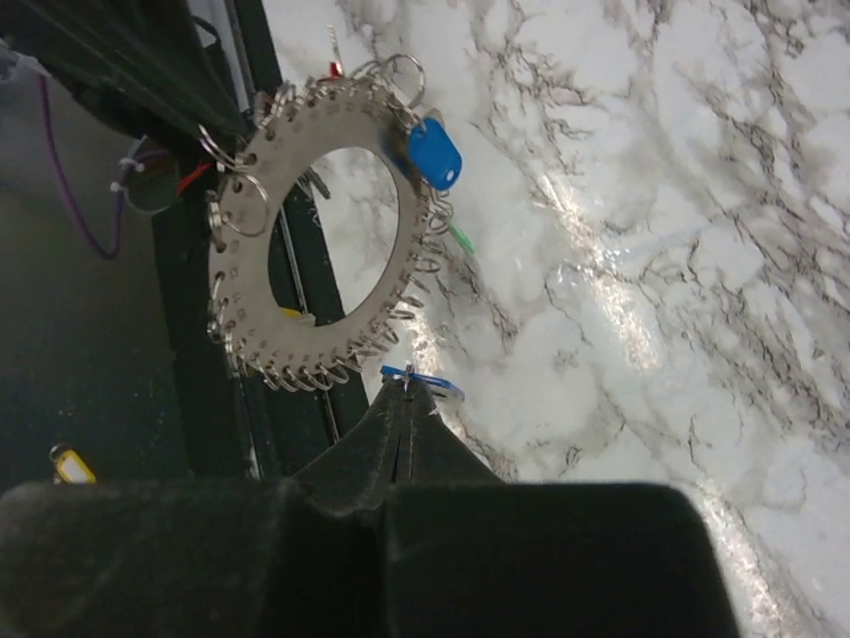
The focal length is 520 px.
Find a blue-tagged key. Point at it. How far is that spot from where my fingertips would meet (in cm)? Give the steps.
Where the fingertips would meet: pixel (407, 390), depth ≈ 14.9 cm
Blue-tagged key: pixel (432, 149), depth ≈ 24.0 cm
Forward = object depth - fingertip depth = 24.0 - 14.9 = 9.1 cm
Right of the fingertips ≈ 0.8 cm
Down from the fingertips ≈ -9.9 cm
Straight-line distance = sqrt(forward^2 + right^2 + down^2) = sqrt(9.1^2 + 0.8^2 + (-9.9)^2) = 13.5 cm
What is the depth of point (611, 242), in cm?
34.8
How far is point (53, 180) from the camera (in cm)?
54.9
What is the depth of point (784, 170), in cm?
32.4
